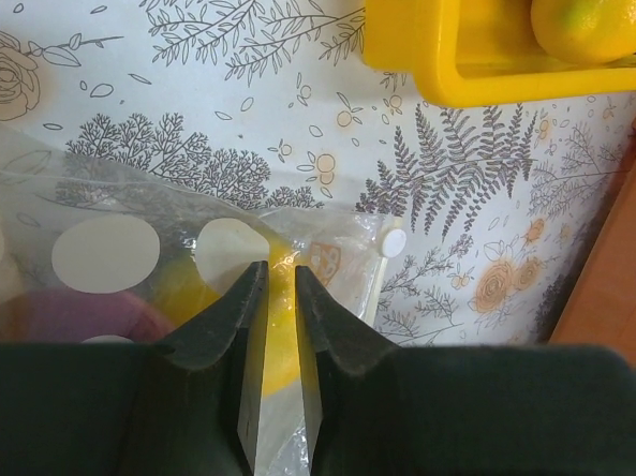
**If this picture were projected onto a screen, which side would the yellow tray at pixel (x=470, y=51) be on for the audience in front: left or right?**
Right

**If you cut the picture in two and binned the half with the lemon at pixel (x=585, y=3), which half, left or right, did you bin?**
Right

